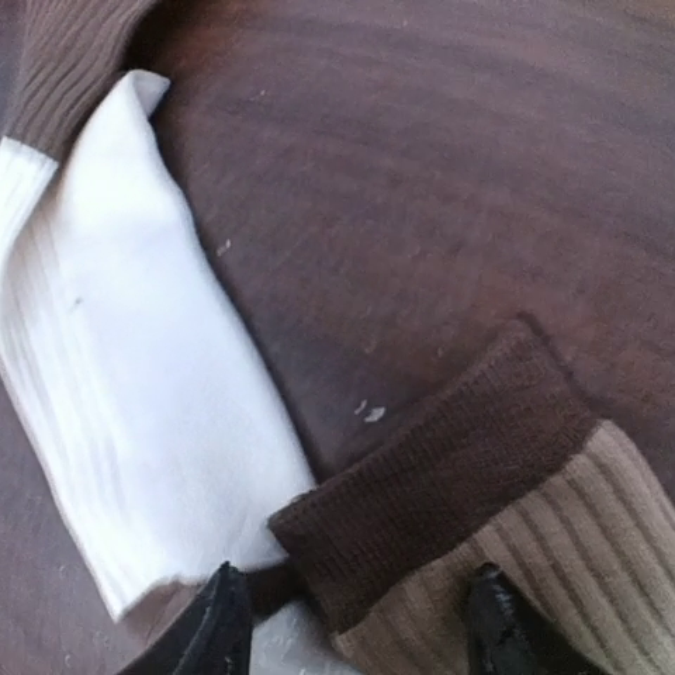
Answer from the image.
To get the dark brown cuff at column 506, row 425 more centred, should the arm rotate the camera a bit left?
no
Turning the image 90 degrees counterclockwise, in which half would the dark brown cuff land, bottom or top?
top
